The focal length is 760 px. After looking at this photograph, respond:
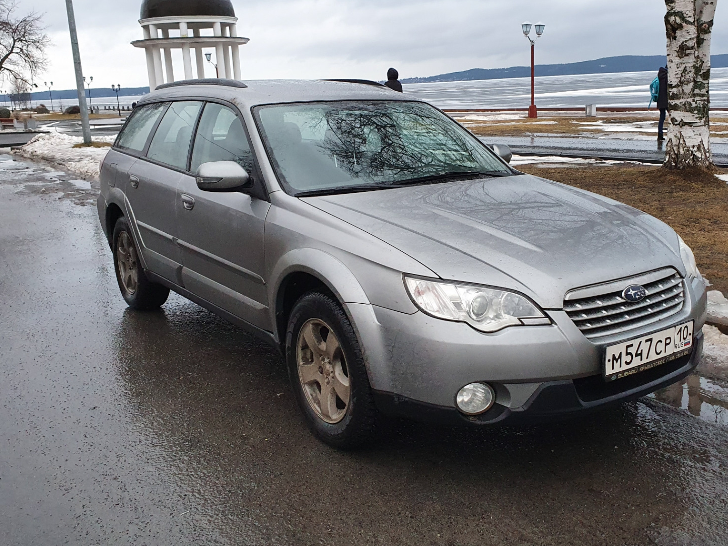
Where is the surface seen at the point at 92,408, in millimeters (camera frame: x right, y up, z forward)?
(-1517, -758, 4361)

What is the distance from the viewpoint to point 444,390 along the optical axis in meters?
3.11

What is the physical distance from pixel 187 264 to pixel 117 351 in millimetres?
893

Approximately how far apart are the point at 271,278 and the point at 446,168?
131 centimetres

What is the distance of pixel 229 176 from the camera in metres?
4.06

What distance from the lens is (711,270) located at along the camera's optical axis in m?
6.22

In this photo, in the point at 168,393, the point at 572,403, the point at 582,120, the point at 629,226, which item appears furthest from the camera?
the point at 582,120

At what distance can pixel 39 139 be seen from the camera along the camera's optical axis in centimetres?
2858

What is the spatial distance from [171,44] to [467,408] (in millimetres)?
36959

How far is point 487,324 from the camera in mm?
3079

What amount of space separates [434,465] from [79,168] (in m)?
17.1

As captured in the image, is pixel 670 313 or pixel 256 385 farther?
pixel 256 385

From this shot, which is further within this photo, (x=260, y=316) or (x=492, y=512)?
(x=260, y=316)

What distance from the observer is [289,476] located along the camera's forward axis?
3.47m

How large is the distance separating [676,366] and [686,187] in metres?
7.93

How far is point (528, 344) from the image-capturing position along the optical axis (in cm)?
304

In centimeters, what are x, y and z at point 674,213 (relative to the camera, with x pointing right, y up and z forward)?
(367, 70, 887)

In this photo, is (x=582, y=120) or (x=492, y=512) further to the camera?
(x=582, y=120)

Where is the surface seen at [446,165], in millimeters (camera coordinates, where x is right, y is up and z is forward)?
(499, 643, 4574)

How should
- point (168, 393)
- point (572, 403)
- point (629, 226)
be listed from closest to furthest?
point (572, 403), point (629, 226), point (168, 393)

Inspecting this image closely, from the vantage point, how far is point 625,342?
3.16 metres

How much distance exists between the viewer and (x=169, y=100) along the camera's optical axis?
18.4ft

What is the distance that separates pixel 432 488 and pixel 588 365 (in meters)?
0.87
